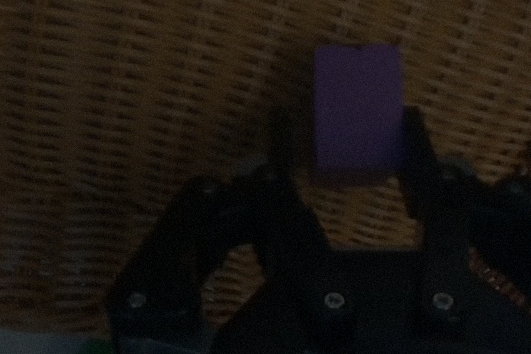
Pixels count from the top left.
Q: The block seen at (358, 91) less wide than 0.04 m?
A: yep
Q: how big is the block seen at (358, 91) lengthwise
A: about 0.045 m
